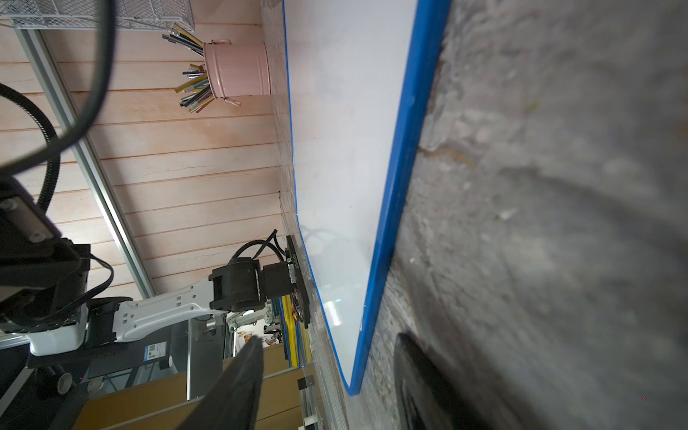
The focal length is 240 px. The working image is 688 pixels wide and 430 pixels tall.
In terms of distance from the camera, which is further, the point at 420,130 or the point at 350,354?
the point at 350,354

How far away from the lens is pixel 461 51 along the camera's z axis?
0.162 ft

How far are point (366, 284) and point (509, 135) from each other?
9.4 cm

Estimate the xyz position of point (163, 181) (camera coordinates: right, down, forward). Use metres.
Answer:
(-0.437, -0.076, 0.633)

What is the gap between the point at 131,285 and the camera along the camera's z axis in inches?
28.99

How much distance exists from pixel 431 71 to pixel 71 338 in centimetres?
55.7

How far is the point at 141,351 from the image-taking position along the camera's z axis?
0.839 meters

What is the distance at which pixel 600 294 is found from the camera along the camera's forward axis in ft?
0.114

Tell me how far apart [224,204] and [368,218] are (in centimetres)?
68.0

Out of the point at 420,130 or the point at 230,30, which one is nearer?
the point at 420,130

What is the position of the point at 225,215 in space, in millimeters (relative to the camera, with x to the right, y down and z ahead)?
(-314, 10, 721)

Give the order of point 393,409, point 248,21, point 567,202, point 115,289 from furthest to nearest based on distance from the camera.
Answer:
point 115,289 → point 248,21 → point 393,409 → point 567,202

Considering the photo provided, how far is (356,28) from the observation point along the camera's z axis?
0.275ft

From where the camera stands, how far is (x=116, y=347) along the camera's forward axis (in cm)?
40.8

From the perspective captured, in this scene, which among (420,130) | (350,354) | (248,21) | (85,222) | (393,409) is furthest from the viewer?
(85,222)

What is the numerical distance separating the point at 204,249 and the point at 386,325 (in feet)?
2.525

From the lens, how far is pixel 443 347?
0.072 meters

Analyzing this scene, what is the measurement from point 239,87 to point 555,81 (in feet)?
1.768

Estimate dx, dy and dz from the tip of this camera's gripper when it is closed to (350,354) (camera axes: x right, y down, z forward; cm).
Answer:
(1.4, 4.3, 7.5)

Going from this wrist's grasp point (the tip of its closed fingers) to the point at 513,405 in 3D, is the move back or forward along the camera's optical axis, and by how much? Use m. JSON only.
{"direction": "back", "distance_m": 0.044}

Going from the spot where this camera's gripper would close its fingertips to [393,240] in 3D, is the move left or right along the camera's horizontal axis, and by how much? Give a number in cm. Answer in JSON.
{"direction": "right", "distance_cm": 2.3}

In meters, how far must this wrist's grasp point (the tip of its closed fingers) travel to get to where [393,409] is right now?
0.053

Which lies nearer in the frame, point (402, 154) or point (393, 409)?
point (402, 154)

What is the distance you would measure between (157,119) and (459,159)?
27.74 inches

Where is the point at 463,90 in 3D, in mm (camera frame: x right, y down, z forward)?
(28, -24, 51)

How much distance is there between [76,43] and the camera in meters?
0.479

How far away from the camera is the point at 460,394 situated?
67 millimetres
